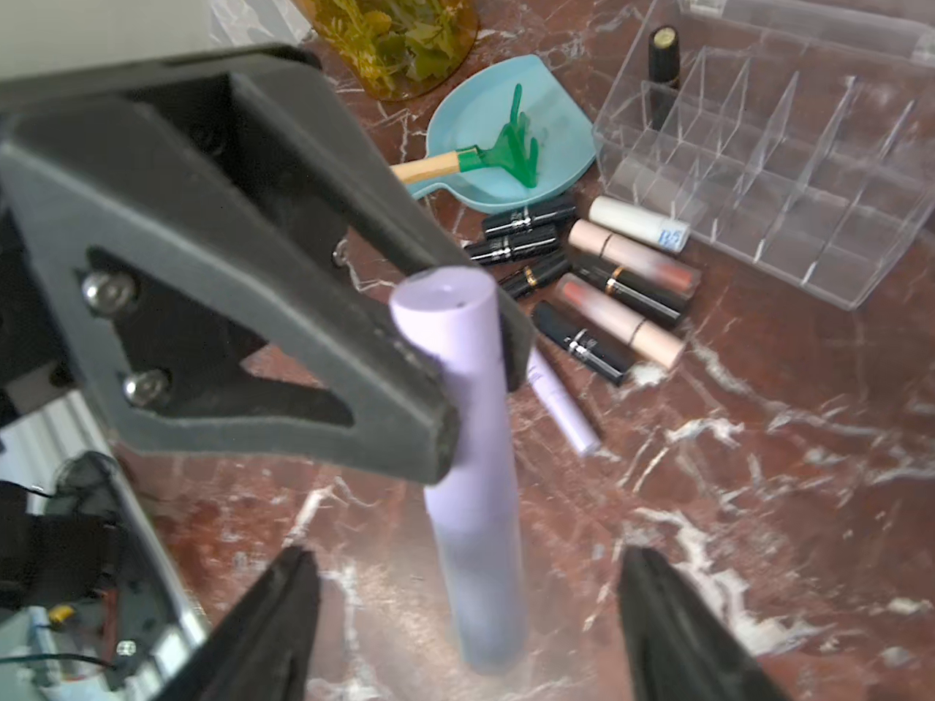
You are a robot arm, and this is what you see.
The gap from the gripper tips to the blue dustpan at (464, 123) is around 41 centimeters.
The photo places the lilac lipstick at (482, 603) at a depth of 9 centimeters.
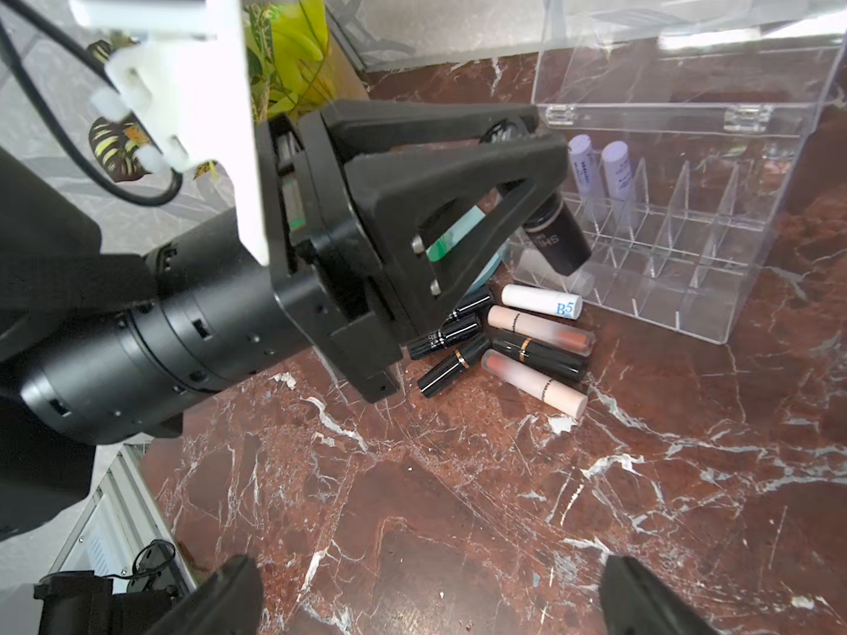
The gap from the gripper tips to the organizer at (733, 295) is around 30 centimeters.
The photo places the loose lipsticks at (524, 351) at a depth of 33 centimeters.
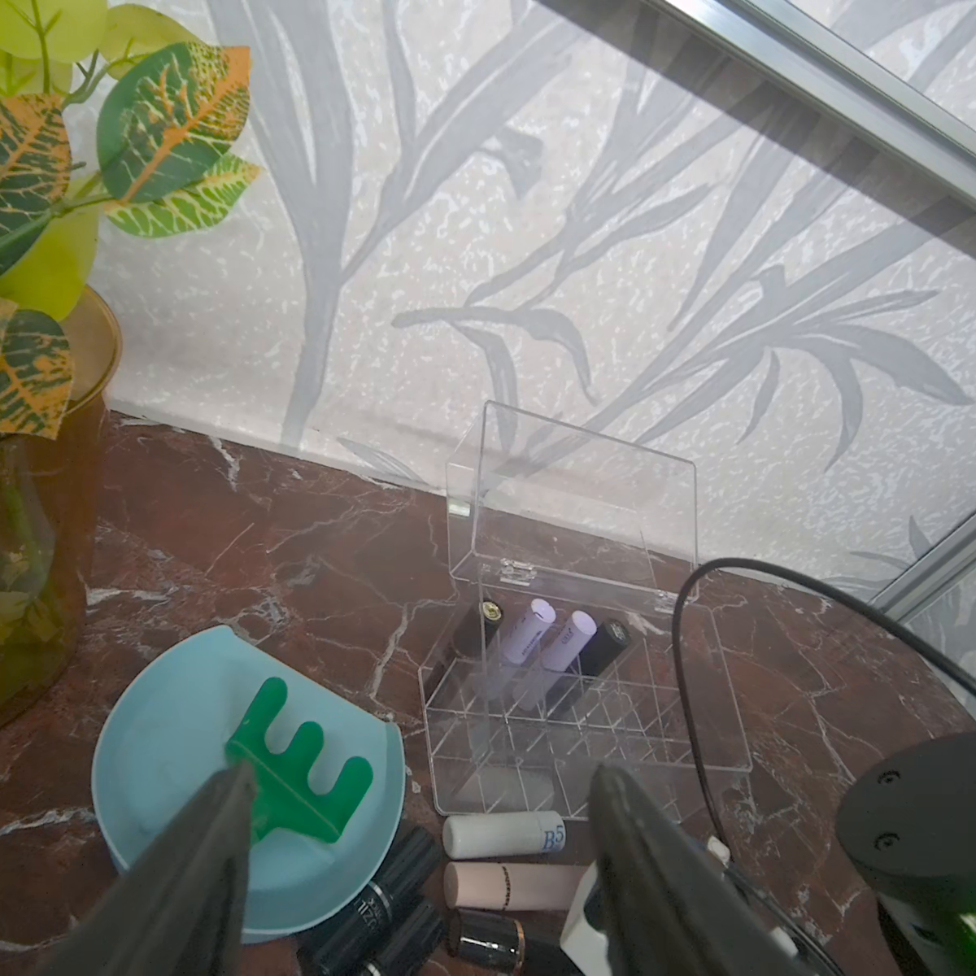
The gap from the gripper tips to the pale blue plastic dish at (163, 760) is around 23 centimeters.
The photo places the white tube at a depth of 29 centimeters.
